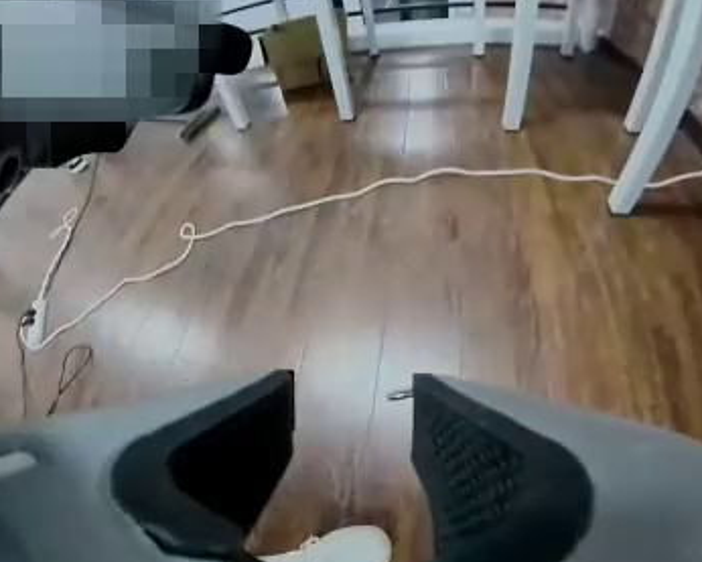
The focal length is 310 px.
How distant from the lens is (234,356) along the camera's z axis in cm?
68.7

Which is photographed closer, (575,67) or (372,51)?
(575,67)

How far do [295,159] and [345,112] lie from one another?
0.283m

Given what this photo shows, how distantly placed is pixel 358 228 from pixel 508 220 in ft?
1.296

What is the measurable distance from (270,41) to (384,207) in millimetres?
1049

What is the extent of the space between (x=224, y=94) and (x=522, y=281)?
128.2cm

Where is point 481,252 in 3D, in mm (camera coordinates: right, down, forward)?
(313, -60, 702)

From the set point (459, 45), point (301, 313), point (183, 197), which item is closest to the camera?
point (301, 313)

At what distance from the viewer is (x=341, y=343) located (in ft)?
2.166

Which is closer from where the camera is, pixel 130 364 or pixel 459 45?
pixel 130 364

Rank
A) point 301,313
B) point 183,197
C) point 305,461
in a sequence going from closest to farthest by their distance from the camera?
1. point 305,461
2. point 301,313
3. point 183,197

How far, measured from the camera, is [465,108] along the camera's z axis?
3.305ft

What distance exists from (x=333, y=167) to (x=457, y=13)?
1.439m

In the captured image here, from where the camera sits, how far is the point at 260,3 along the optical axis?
1.392m

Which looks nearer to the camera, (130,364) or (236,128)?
(130,364)

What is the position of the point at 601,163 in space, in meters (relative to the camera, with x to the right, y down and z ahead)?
(0.796, -0.334, 0.759)

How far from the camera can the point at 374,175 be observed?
89.8cm

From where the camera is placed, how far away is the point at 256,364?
0.669 meters

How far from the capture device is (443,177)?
84.1cm

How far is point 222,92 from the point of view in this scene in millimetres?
1073

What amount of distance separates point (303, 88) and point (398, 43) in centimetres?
67.9

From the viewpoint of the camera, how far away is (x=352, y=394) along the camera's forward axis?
23.82 inches

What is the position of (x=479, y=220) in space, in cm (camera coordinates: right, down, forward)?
(33.4, -14.9, 74.7)
